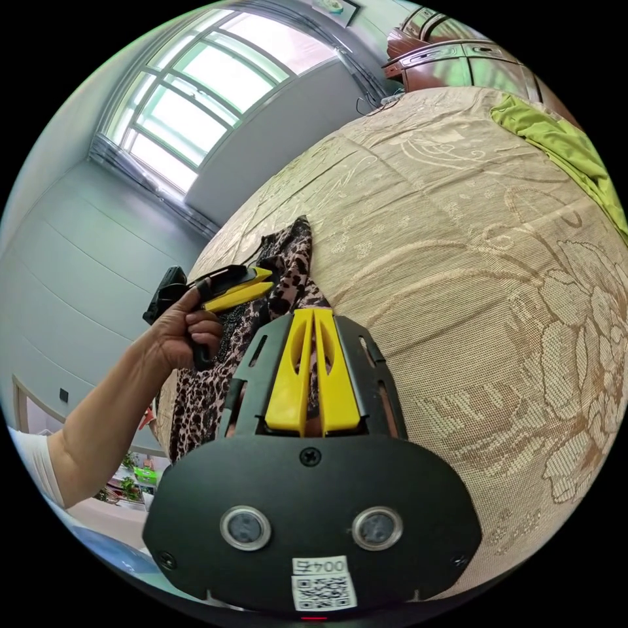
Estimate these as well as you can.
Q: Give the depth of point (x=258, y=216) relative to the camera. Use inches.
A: ~29.8 inches
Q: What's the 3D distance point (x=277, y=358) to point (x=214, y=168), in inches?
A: ~99.7 inches
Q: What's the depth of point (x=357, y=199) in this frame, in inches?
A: ~13.5 inches
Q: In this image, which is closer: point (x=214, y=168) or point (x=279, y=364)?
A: Point (x=279, y=364)
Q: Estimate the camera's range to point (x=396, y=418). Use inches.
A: ~2.4 inches
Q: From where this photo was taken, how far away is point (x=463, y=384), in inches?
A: ~4.7 inches
